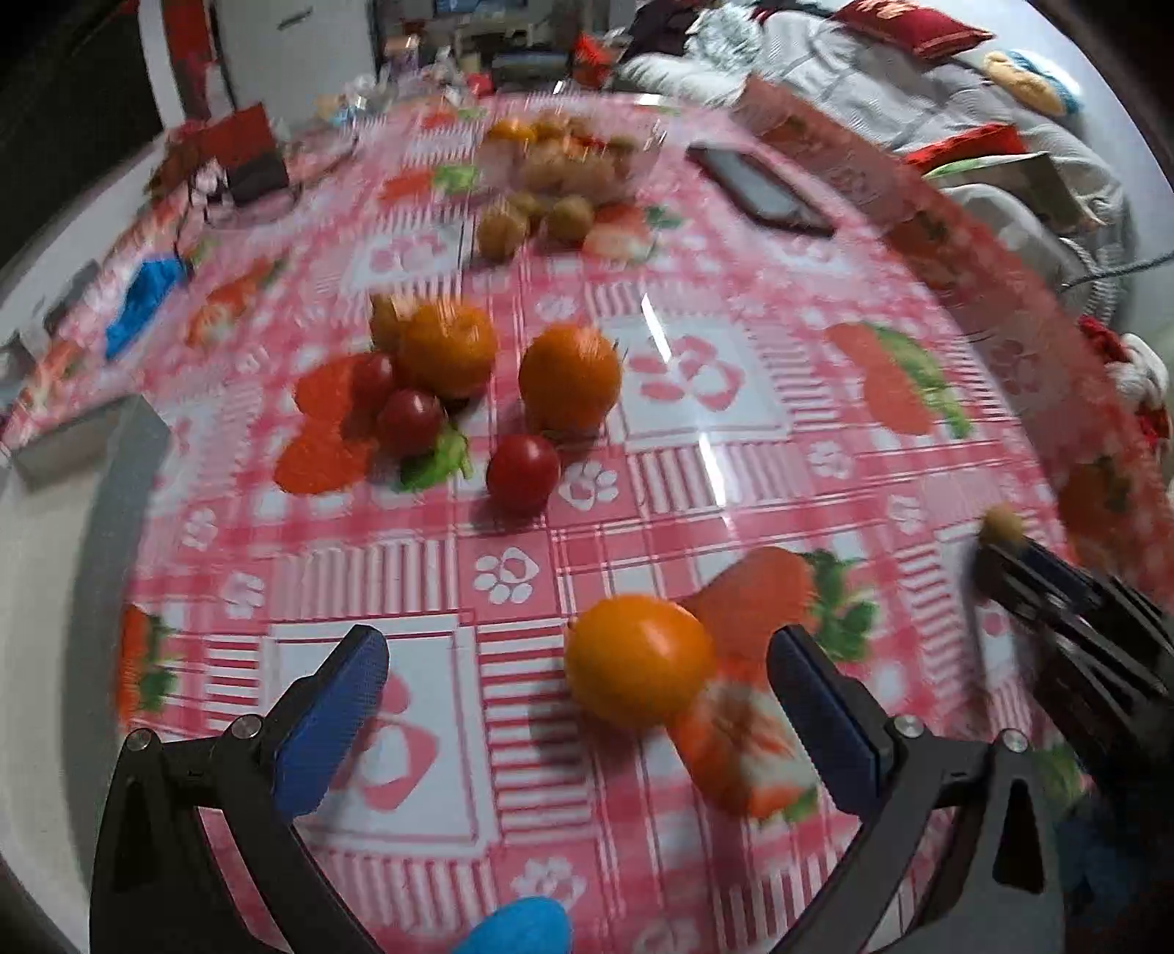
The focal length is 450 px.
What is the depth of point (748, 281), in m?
0.209
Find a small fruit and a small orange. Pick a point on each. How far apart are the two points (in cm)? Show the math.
Small fruit: at (523, 468), depth ≈ 13.1 cm
Small orange: at (446, 356), depth ≈ 14.2 cm
Gap in the image plane ≈ 4.8 cm
Depth gap = 14.2 - 13.1 = 1.1 cm
Straight-line distance = sqrt(gap in the image plane^2 + depth gap^2) = sqrt(4.8^2 + 1.1^2) = 4.9 cm
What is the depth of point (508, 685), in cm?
11.7
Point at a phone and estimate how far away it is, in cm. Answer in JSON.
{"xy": [748, 180], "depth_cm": 27.0}
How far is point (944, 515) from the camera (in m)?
0.145
